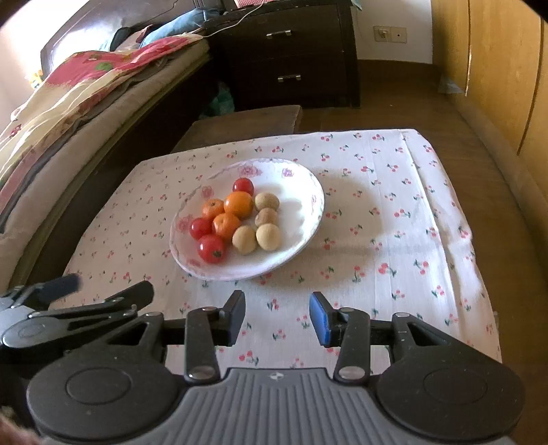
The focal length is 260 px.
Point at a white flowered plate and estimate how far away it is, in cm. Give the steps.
Position in the image: (299, 192)
Opposite edges: (177, 262), (316, 178)
Apparent size = sqrt((316 - 177)^2 + (262 - 178)^2) = 162 px
Real size: about 17.9 cm
Distance from the camera = focal length * real size / apparent size = 260 * 17.9 / 162 = 28.7 cm
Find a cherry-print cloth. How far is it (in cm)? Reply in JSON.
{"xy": [390, 248], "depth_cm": 24.1}
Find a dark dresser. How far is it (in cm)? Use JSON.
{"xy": [291, 51], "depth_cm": 77.9}
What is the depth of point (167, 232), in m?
0.335
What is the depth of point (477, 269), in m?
0.200
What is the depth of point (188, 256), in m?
0.270
